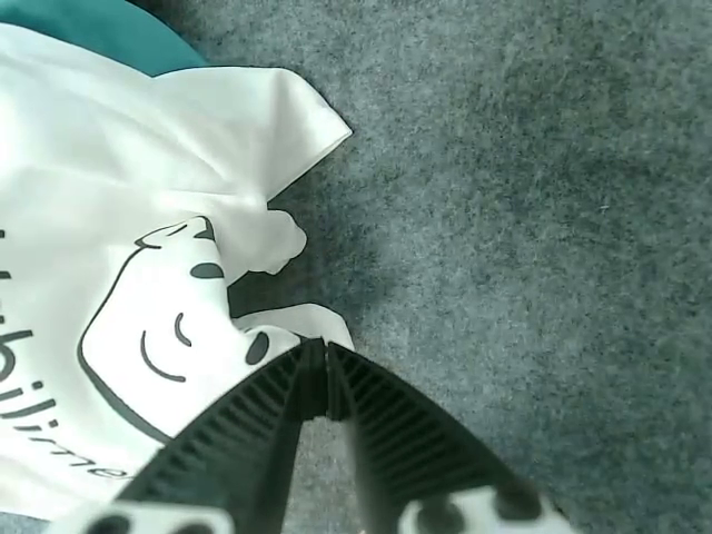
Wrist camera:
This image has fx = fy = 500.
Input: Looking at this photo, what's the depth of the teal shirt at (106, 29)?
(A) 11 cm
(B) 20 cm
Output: B
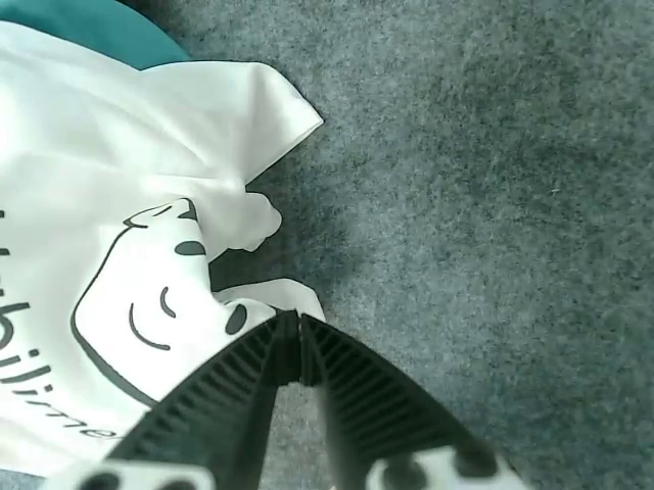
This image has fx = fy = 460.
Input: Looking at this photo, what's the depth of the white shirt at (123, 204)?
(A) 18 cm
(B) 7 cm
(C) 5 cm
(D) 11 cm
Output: A
